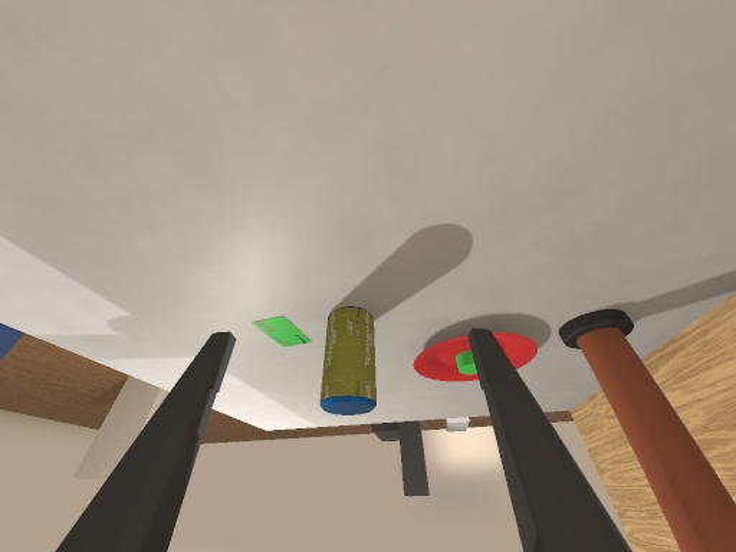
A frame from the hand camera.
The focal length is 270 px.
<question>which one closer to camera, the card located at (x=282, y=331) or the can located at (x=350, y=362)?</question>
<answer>the can</answer>
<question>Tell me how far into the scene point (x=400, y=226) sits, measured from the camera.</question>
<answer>roughly 26.3 centimetres</answer>
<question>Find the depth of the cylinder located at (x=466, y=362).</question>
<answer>roughly 46.2 centimetres</answer>
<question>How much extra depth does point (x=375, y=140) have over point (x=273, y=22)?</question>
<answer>roughly 5.0 centimetres</answer>
